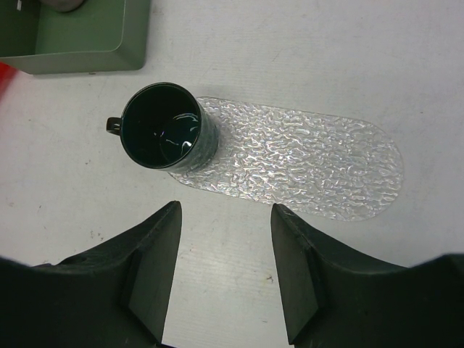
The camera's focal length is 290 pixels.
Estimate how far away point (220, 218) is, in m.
0.35
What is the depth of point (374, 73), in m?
0.33
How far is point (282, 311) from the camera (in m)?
0.33
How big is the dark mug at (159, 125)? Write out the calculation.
Real size ≈ 10.2 cm
Edge pixels: (134, 96), (198, 168)
Apparent size = √((198 − 134)² + (168 − 96)²) = 96 px
